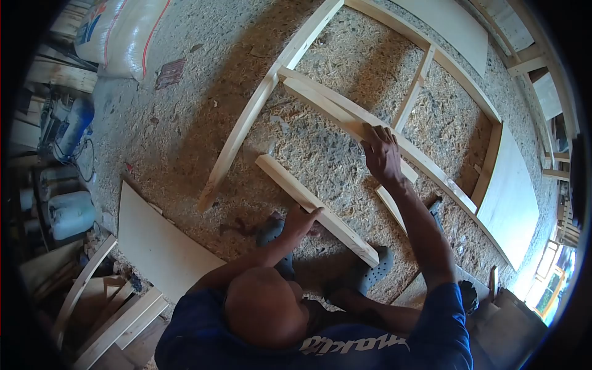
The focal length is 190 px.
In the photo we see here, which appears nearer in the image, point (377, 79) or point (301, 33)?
point (301, 33)

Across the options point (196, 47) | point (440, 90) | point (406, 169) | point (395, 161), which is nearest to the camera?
point (395, 161)

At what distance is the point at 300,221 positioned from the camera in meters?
0.462

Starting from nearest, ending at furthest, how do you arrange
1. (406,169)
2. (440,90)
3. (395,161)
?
(395,161) → (406,169) → (440,90)

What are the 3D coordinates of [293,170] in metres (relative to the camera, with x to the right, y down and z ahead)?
(-0.006, -0.037, 0.590)

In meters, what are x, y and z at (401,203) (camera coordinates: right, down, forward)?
(0.228, 0.046, 0.361)

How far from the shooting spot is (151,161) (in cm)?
66.1

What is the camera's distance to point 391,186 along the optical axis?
379 mm

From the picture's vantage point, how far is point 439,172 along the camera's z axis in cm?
47.7

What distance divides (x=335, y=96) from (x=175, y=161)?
628 mm

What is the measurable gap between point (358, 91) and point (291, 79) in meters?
0.247

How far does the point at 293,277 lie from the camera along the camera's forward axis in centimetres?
54.6

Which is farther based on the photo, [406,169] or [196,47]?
[196,47]

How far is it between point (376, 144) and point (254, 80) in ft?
1.518

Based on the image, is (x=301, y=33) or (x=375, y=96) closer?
(x=301, y=33)

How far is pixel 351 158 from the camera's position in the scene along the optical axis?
56.7cm

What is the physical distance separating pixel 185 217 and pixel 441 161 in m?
1.011

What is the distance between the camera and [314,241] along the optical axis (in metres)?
0.601

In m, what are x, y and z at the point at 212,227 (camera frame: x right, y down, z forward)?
(-0.312, 0.171, 0.644)

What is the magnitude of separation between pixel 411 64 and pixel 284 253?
764 mm

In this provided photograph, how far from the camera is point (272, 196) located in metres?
0.611

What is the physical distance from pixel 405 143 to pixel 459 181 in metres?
0.358

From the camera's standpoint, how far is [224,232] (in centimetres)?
63.8
